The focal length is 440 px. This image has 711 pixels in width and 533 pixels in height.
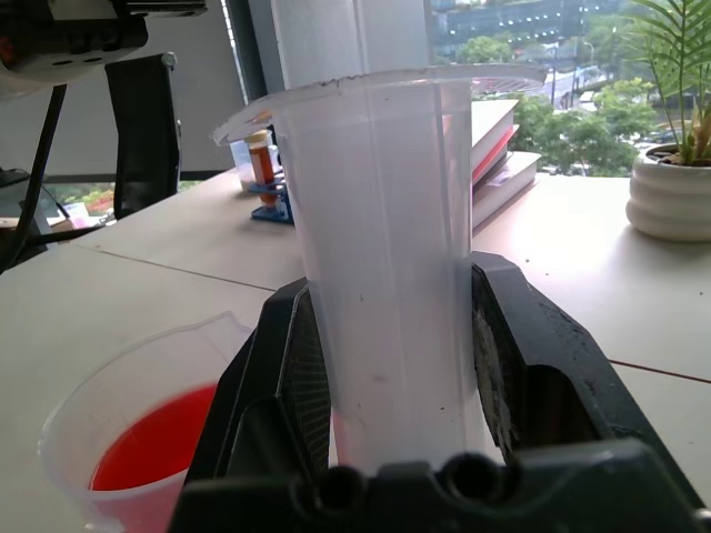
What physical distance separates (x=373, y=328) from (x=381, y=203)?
2.3 centimetres

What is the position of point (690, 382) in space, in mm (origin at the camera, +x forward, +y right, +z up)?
(253, 198, -69)

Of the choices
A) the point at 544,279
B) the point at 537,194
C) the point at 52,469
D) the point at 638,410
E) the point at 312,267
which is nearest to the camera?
the point at 638,410

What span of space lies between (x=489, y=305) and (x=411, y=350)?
0.02 meters

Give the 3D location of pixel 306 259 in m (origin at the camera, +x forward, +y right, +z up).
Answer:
(0.086, -0.009, 0.001)

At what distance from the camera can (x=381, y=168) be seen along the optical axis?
2.88 inches

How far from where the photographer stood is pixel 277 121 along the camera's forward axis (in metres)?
0.08

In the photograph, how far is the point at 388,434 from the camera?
0.298ft

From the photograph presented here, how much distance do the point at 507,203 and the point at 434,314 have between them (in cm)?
48.0

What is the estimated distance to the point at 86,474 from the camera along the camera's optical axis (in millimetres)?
192

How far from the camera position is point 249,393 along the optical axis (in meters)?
0.06

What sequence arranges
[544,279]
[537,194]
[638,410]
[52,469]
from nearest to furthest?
1. [638,410]
2. [52,469]
3. [544,279]
4. [537,194]

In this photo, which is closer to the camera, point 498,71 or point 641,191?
point 498,71

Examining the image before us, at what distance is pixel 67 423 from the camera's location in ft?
0.64

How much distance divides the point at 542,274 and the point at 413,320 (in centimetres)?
33.4

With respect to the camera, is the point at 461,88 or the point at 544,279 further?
the point at 544,279

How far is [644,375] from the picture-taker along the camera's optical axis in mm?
260

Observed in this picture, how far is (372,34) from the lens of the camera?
7.0cm

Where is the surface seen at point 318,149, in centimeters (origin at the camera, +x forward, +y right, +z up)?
(7.4, -0.5, 2.0)

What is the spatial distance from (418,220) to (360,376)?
3.3cm

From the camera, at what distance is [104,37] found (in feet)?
0.47

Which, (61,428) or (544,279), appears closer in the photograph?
(61,428)
